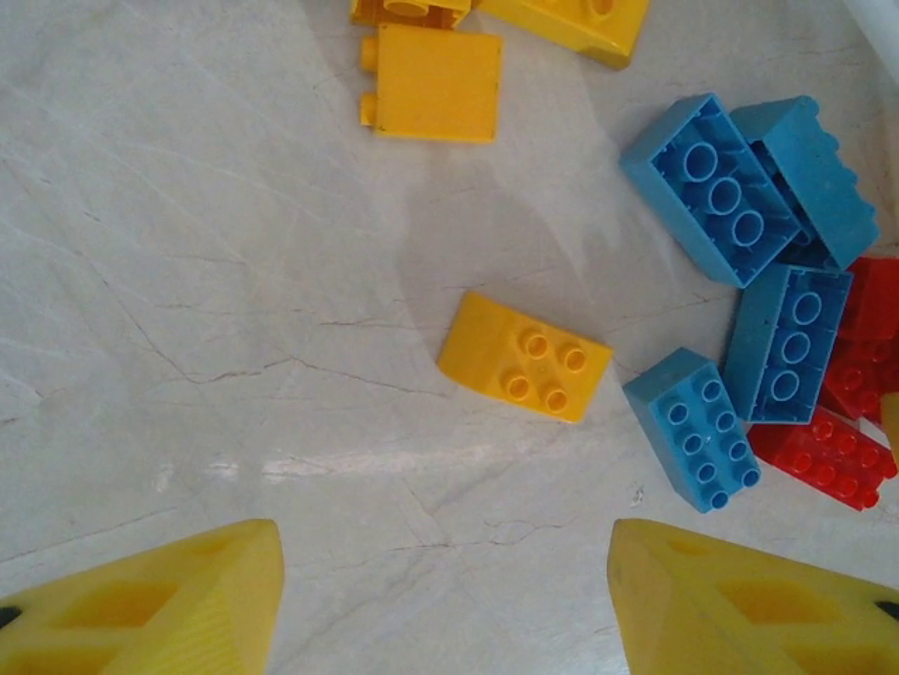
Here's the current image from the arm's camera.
[INFO] the yellow brick near (438, 76) breadth: 0.038m
[INFO] width of the light blue lego near (679, 400): 0.034m
[INFO] the light blue lego near (679, 400) distance from viewpoint: 0.212m
[INFO] the yellow-orange lego near (523, 362) physical width: 0.030m
[INFO] the light blue lego near (679, 400) major axis length: 0.064m
[INFO] approx. length of the yellow-orange lego near (523, 362): 0.059m
